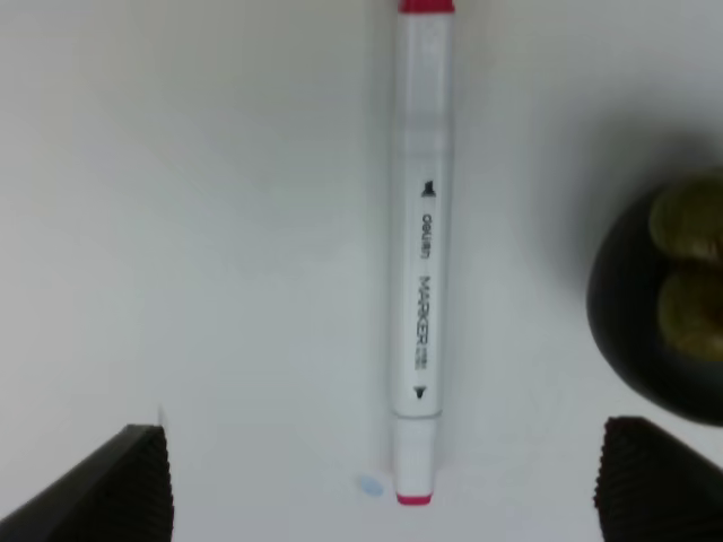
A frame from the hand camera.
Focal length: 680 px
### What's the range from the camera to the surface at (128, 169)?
The depth is 17.4 cm.

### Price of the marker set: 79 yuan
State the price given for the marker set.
The marker set is priced at 79 yuan.

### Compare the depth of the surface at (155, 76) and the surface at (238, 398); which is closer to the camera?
The surface at (155, 76) is closest.

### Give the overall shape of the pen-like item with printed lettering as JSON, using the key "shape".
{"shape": "long thin cylinder"}

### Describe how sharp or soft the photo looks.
The photo looks somewhat soft and slightly blurry.

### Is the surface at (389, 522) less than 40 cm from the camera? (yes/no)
yes

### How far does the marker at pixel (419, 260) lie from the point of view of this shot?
I'd say 17.7 cm.

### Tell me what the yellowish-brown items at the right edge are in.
They are in a black, rounded container.

